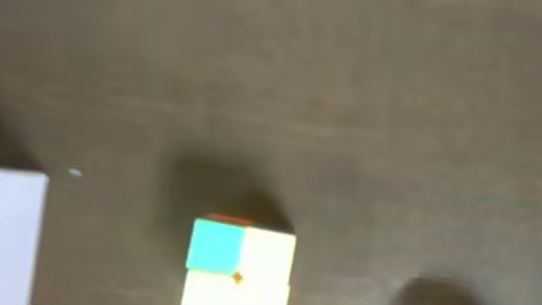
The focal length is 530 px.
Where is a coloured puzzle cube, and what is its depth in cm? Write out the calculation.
Position in the image: (240, 252)
Opposite edges: (187, 267), (287, 283)
Size in the image = sqrt((287 - 187)^2 + (283 - 267)^2) = 101 px
True size ≈ 4.9 cm
Distance = focal length * true size / size in the image = 530 * 4.9 / 101 = 25.7 cm
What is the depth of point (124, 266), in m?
0.301
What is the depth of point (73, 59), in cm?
31.0
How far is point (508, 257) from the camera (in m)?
0.315
